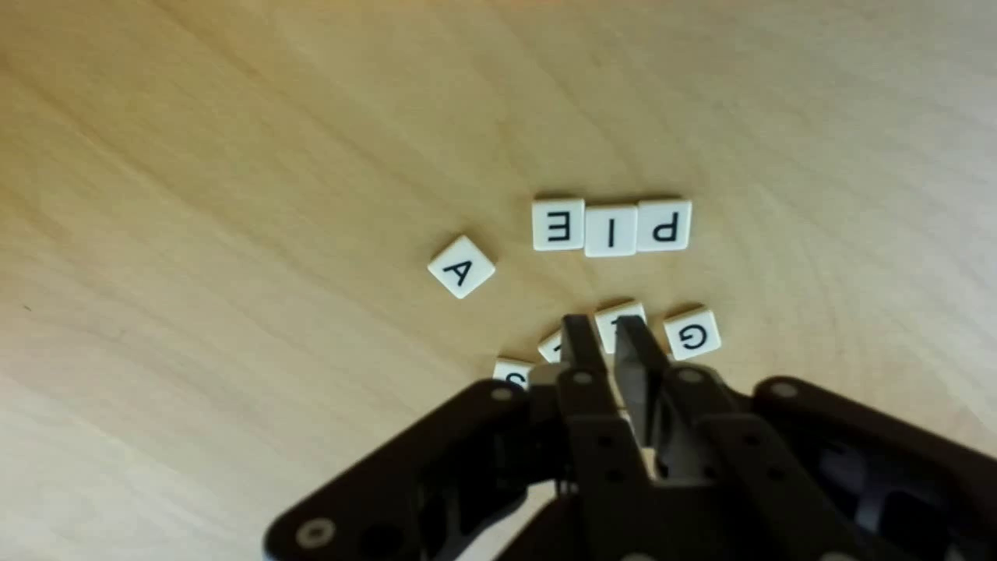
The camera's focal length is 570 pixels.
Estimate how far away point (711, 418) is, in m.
0.104
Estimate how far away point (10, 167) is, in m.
0.203
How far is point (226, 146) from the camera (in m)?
0.199
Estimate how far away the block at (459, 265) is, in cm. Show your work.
Actual span ~ 1.9 cm
Edges: (444, 249), (479, 286)
Apparent span = sqrt((479 - 444)**2 + (286 - 249)**2) = 51 px
Distance from the camera = focal length * actual span / apparent span = 570 * 1.9 / 51 = 21.2 cm
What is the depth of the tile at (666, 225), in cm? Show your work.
Actual span ~ 1.9 cm
Edges: (637, 225), (690, 225)
Apparent span = 690 - 637 = 53 px
Distance from the camera = focal length * actual span / apparent span = 570 * 1.9 / 53 = 20.4 cm
